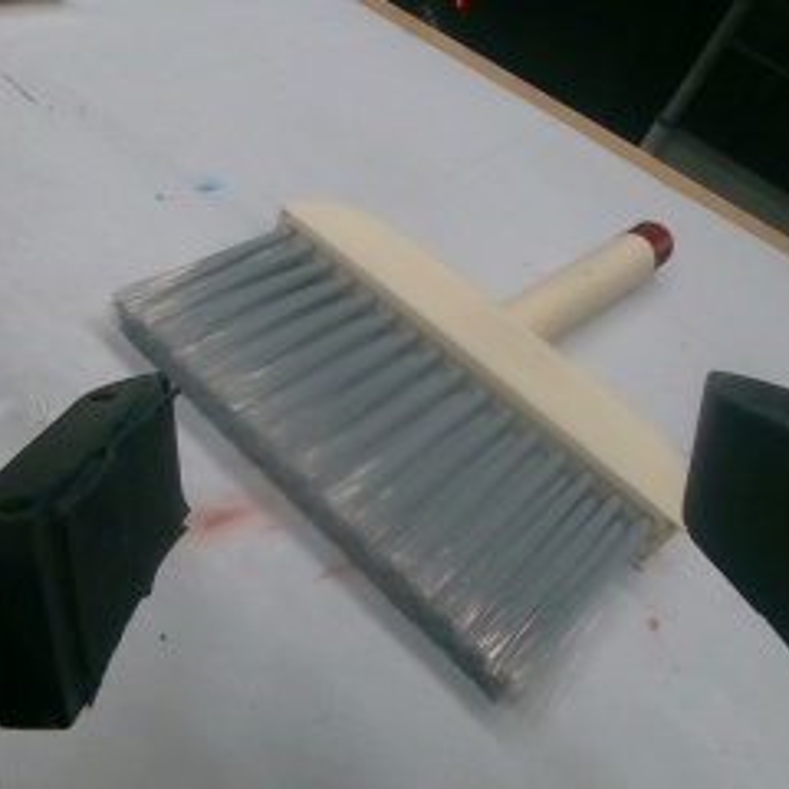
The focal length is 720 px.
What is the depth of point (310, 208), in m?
0.242
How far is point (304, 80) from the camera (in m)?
0.369
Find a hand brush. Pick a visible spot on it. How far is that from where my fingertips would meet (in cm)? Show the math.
Where the fingertips would meet: pixel (432, 449), depth: about 11.2 cm
Hand brush: pixel (422, 396), depth: about 20.5 cm
Forward = object depth - fingertip depth = 20.5 - 11.2 = 9.3 cm
Right of the fingertips: about 0.5 cm
Down from the fingertips: about -0.8 cm
Straight-line distance = sqrt(forward^2 + right^2 + down^2) = sqrt(9.3^2 + 0.5^2 + (-0.8)^2) = 9.3 cm
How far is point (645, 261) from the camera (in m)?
0.306
